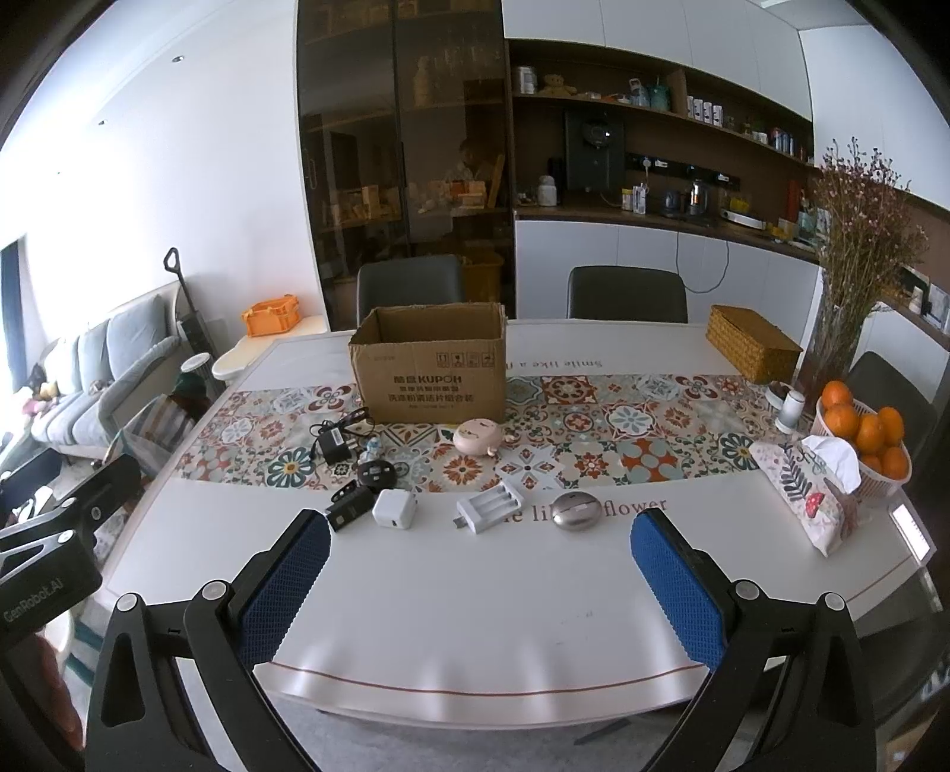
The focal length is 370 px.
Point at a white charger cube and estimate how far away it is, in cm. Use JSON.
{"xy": [393, 510], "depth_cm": 42.0}
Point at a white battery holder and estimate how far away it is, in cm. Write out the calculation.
Pixel: (499, 502)
Edge pixels: (455, 523), (519, 494)
Span in the image = sqrt((519 - 455)^2 + (523 - 494)^2) = 70 px
Physical span: about 8.8 cm
Distance from the camera = focal length * physical span / span in the image = 370 * 8.8 / 70 = 46.5 cm
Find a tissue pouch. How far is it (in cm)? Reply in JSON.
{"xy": [783, 465], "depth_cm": 40.0}
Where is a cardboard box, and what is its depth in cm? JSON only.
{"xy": [423, 363], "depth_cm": 52.4}
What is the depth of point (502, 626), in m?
0.322
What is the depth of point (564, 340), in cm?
84.7
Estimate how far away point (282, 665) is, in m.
0.271
